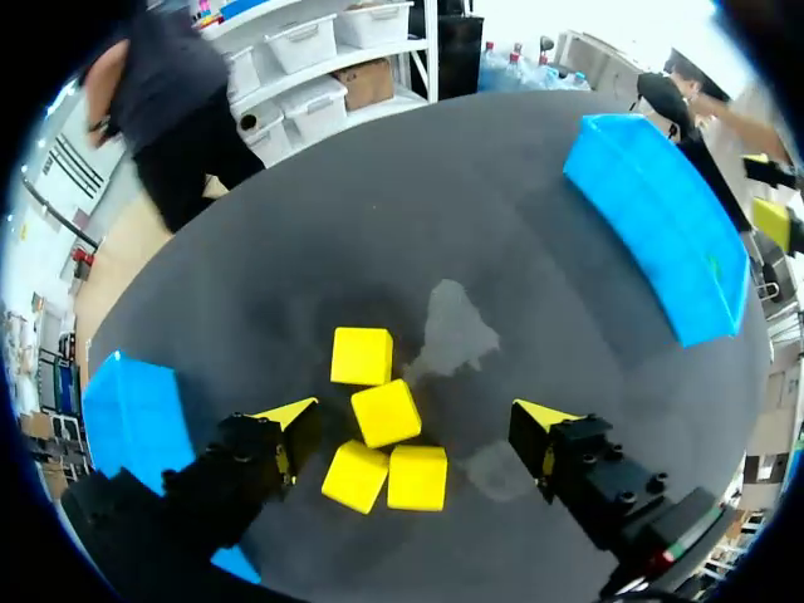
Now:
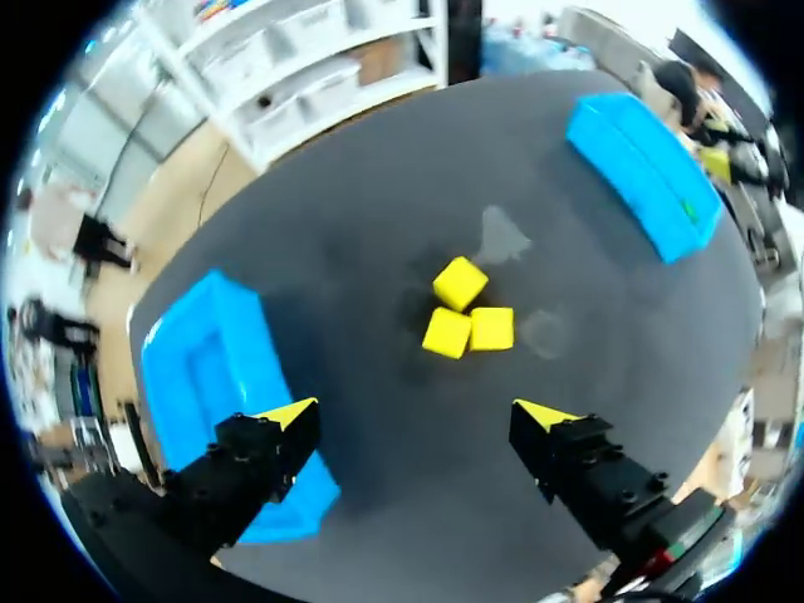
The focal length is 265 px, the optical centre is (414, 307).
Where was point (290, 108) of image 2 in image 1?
[275, 131]
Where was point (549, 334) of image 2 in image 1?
[507, 469]
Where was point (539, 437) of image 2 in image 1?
on the gripper
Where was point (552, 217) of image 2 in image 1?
[533, 295]
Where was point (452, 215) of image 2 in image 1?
[386, 294]
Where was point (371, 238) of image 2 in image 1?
[280, 321]
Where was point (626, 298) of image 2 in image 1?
[624, 404]
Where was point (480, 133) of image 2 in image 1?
[445, 168]
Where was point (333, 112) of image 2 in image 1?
[320, 136]
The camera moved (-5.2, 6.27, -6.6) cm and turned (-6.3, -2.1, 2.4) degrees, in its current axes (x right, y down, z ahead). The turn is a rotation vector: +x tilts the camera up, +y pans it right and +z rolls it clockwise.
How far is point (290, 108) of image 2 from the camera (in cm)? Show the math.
Match in image 1: (275, 131)
Lens distortion: too large to triangulate
Estimated depth ≈ 86.7 cm
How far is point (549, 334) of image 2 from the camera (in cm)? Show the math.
Match in image 1: (507, 469)
Lens distortion: too large to triangulate
Estimated depth ≈ 21.6 cm
